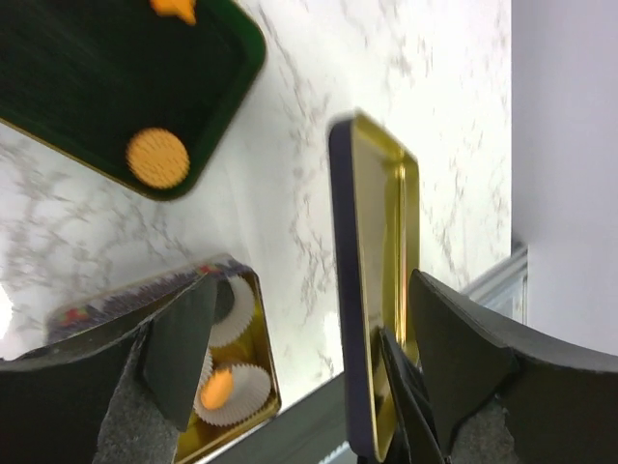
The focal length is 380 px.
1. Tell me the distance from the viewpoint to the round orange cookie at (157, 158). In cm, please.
Looks like 31.7 cm.
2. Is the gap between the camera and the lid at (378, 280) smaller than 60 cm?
Yes.
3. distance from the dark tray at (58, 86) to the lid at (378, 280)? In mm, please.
Best guess: 277 mm.
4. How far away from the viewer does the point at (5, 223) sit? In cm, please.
I'd estimate 27.9 cm.
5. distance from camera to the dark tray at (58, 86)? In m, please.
I'd estimate 0.279 m.
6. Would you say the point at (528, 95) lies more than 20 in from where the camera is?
Yes.
